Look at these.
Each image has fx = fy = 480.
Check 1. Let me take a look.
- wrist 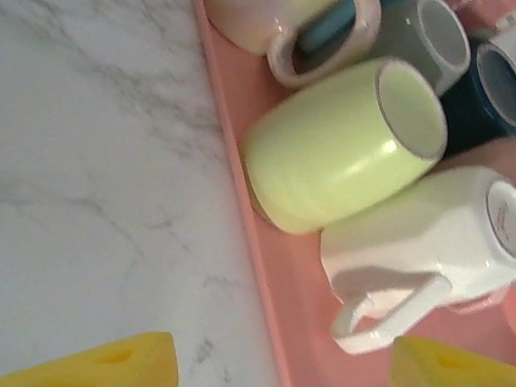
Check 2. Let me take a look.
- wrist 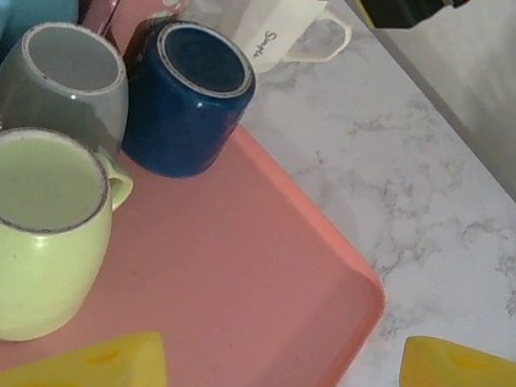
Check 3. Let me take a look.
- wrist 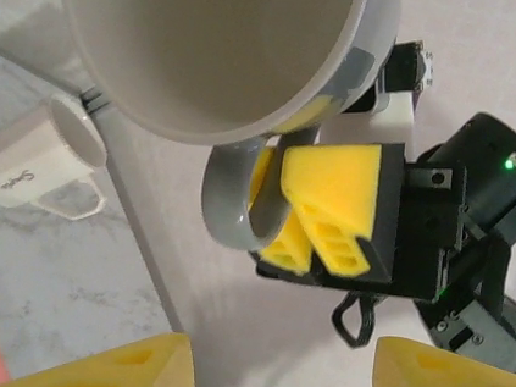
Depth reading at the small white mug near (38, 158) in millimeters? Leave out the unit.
449

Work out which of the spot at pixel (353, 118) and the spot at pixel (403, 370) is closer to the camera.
spot at pixel (403, 370)

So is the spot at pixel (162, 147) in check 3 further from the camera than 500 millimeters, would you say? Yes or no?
yes

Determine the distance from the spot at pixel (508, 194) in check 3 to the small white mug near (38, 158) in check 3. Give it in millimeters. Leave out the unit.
393

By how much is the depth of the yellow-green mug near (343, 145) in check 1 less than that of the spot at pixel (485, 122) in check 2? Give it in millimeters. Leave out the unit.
457

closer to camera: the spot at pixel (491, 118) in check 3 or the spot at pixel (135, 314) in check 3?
spot at pixel (491, 118) in check 3

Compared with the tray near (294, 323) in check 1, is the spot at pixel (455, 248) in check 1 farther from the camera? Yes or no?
no

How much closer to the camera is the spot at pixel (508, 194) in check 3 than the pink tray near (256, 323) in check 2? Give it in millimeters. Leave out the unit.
70

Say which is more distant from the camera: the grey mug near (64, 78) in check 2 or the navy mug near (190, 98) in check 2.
navy mug

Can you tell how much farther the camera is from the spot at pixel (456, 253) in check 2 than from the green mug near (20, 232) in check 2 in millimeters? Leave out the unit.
310

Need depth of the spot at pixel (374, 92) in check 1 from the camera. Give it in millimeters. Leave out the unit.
228

